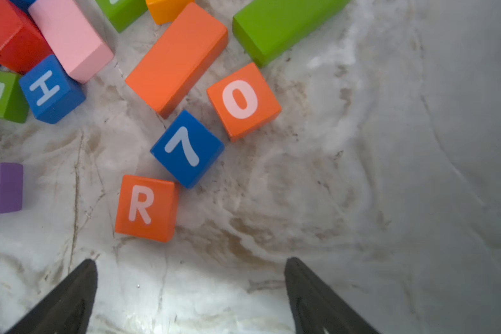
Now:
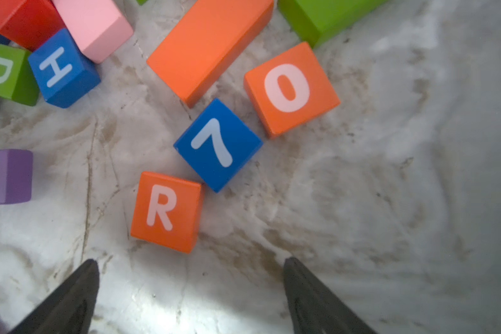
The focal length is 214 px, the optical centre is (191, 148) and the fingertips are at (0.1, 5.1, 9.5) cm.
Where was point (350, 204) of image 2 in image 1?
[297, 191]
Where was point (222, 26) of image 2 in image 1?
[187, 50]
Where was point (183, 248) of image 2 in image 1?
[161, 238]
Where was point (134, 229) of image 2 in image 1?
[118, 226]
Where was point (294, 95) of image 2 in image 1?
[246, 105]
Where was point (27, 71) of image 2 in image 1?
[18, 92]
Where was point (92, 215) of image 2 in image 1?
[80, 219]
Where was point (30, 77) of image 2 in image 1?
[21, 98]
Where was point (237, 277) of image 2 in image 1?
[210, 262]
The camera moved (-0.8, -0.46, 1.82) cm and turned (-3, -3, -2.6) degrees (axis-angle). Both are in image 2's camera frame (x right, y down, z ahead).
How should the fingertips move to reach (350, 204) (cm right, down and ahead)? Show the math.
Same point in image 1: (297, 191)
Lens distortion: small
Corrected for the turn = (297, 191) rotated by (3, 3, 2.6) degrees = (308, 186)
Shift in x = 308 - 350 = -42 px
Pixels from centre = 308 - 191 = 117 px
Depth = (focal length * move right - pixels from centre * move ahead) / shift = (214 * (-0.8) - 117 * 1.82) / (-42) = (-171.2 - 212.94) / (-42) = -384.14 / (-42) = 9.1 cm
Right of the camera ≈ 6.8 cm
Down from the camera ≈ 2.2 cm
Offset = (right, down, depth) - fingertips = (6.8, 2.2, 9.1) - (0.1, 5.1, 9.5) = (6.7, -2.9, -0.4) cm
Would closing now pinch that exact spot? no
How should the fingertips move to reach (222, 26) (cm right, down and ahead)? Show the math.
Same point in image 1: (187, 50)
Lens distortion: small
Corrected for the turn = (187, 50) rotated by (3, 3, 2.6) degrees = (203, 36)
Shift in x = 203 - 222 = -19 px
Pixels from centre = 203 - 191 = 12 px
Depth = (focal length * move right - pixels from centre * move ahead) / shift = (214 * (-0.8) - 12 * 1.82) / (-19) = (-171.2 - 21.84) / (-19) = -193.04 / (-19) = 10.2 cm
Right of the camera ≈ 1.5 cm
Down from the camera ≈ -5.4 cm
Offset = (right, down, depth) - fingertips = (1.5, -5.4, 10.2) - (0.1, 5.1, 9.5) = (1.4, -10.5, 0.7) cm
Would closing now pinch that exact spot? no
